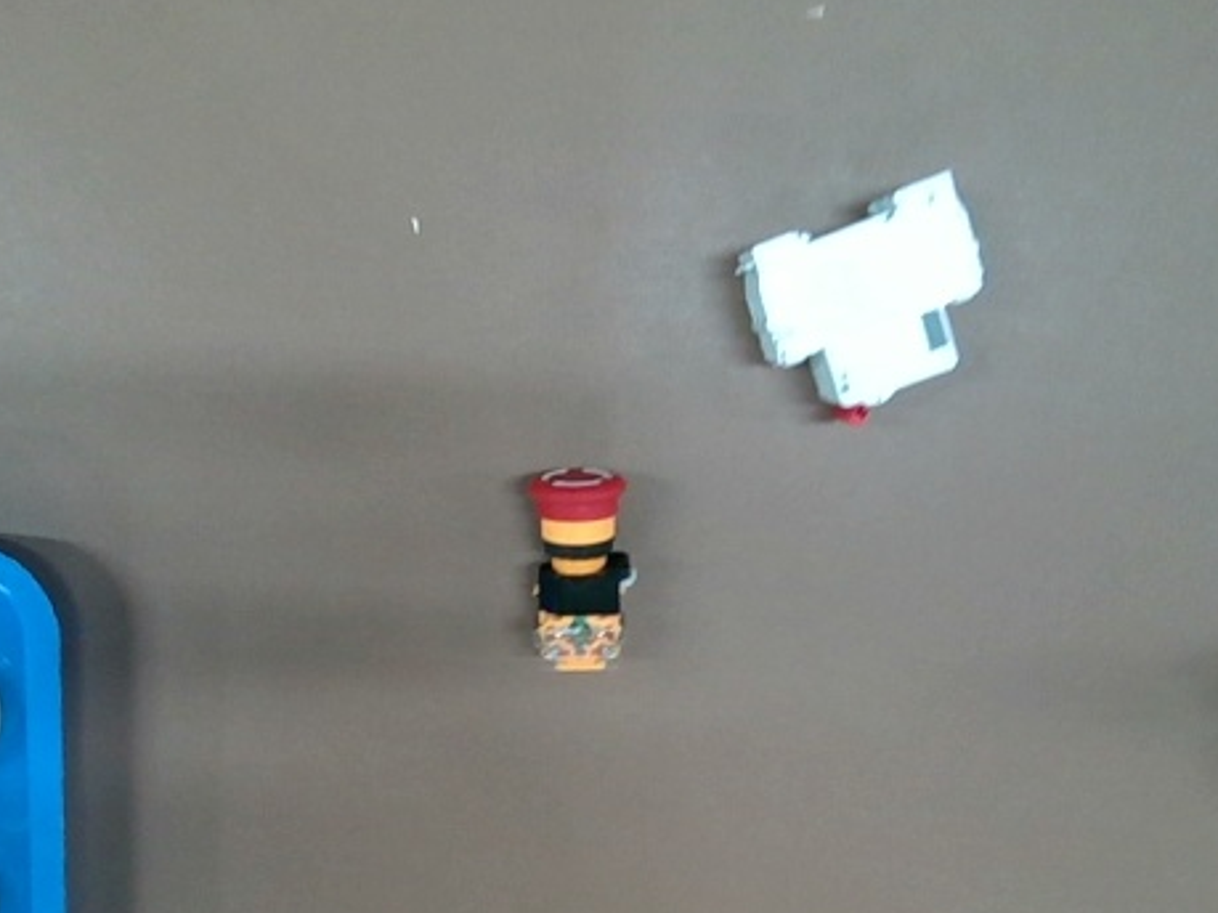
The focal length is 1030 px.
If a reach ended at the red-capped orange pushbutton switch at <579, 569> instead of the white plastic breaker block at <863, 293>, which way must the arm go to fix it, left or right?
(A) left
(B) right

B

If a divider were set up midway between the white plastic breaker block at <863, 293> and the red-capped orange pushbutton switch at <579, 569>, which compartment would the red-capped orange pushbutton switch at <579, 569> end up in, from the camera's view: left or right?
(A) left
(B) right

A

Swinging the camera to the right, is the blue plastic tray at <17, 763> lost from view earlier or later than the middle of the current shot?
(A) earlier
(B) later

A

